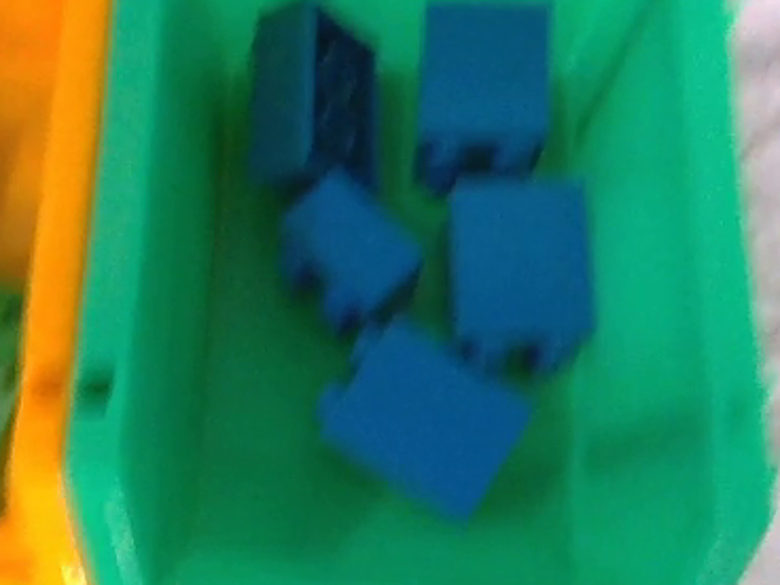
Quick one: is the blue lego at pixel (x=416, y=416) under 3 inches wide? Yes
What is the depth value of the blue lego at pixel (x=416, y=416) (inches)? 7.4
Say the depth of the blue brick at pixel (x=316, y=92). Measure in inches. 8.3
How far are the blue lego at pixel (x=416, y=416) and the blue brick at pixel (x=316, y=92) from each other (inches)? 3.4
